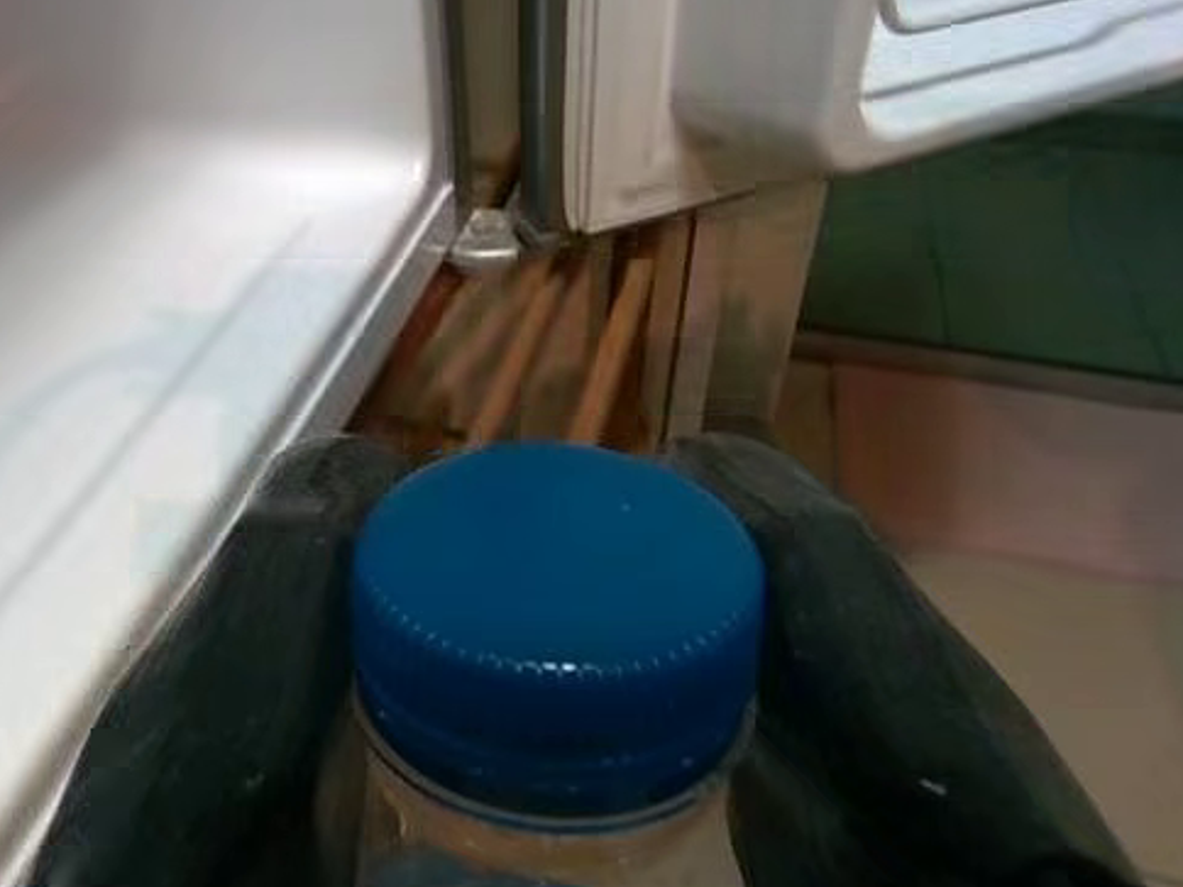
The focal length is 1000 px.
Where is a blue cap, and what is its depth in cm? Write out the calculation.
Pixel: (558, 597)
Edge pixels: (355, 630), (758, 630)
Apparent size = 758 - 355 = 403 px
Physical size ≈ 2.7 cm
Depth = focal length * physical size / apparent size = 1000 * 2.7 / 403 = 6.7 cm
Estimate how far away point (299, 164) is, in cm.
31.3
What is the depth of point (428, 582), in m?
0.067
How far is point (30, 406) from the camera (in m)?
0.235
